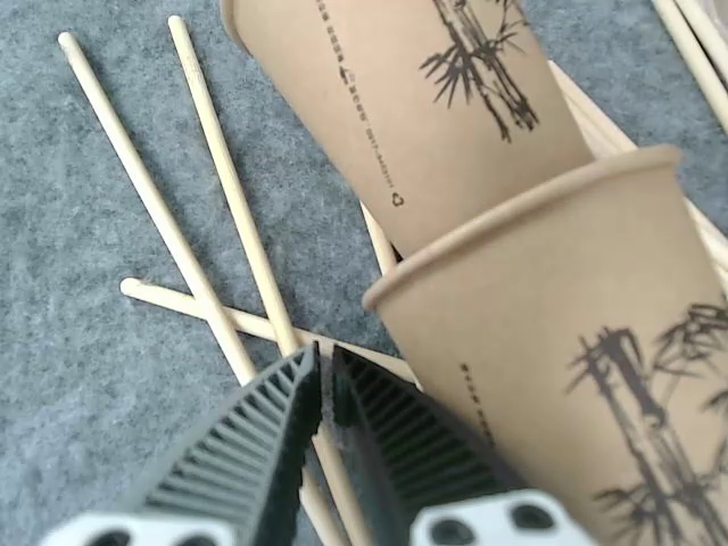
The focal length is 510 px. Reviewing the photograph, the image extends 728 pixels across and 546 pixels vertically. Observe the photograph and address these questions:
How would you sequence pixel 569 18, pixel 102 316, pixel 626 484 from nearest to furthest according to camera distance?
pixel 626 484 → pixel 102 316 → pixel 569 18

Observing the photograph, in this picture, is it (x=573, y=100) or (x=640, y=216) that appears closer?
(x=640, y=216)

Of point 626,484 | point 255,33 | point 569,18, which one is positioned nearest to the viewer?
point 626,484

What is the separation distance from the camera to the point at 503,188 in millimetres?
107

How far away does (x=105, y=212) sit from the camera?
0.160 m

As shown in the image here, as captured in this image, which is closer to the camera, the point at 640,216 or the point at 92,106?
the point at 640,216

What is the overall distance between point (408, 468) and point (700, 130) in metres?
0.157

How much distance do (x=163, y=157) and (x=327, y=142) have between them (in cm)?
6.4

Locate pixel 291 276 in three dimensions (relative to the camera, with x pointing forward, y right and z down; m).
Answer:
(0.156, -0.022, 0.001)

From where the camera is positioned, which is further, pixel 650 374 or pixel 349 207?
pixel 349 207

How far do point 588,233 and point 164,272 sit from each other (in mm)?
121

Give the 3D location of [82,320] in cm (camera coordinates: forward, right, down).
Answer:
(15.2, -8.3, 1.4)

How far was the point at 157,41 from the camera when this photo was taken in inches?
6.96

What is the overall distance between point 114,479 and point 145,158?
0.096 metres

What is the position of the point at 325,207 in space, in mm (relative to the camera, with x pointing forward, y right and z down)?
(162, -12, -21)

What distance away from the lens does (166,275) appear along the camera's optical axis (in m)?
0.155

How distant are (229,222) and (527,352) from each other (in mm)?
105

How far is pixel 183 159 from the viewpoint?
165 millimetres

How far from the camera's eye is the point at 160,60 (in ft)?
0.573

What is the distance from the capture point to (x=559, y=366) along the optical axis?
8.5cm

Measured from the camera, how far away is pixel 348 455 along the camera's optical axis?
141 mm

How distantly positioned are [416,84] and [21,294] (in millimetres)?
130

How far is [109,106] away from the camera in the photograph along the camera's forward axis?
165 mm
